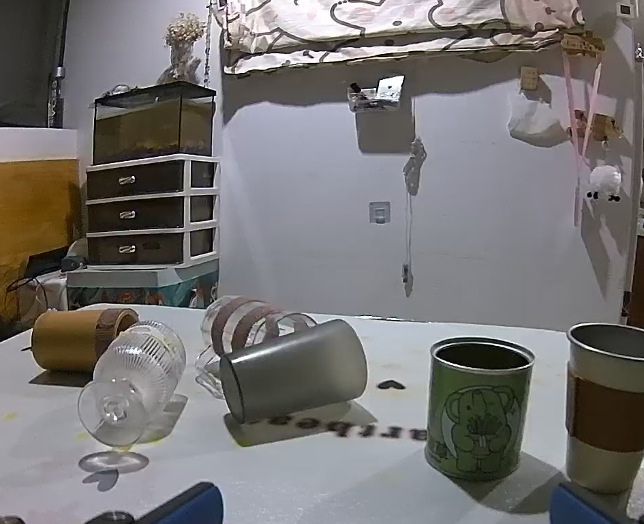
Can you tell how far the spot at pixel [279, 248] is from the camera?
Looks like 1.41 metres.

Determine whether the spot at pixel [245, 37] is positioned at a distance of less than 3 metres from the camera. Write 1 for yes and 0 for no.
1

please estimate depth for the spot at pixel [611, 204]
1.13 metres, roughly.

